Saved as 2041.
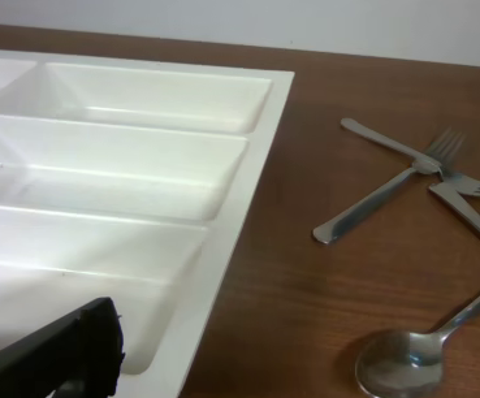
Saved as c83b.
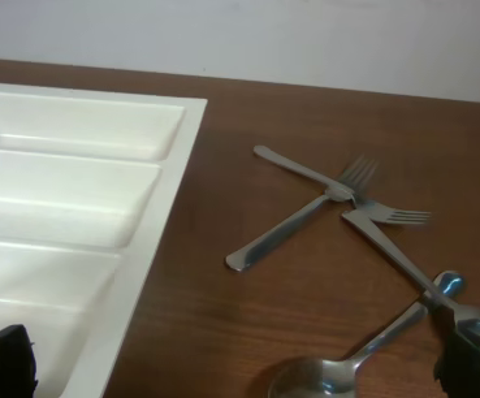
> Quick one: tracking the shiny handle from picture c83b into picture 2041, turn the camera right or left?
Right
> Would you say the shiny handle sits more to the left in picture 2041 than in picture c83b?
No
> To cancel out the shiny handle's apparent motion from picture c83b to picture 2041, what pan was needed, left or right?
Right
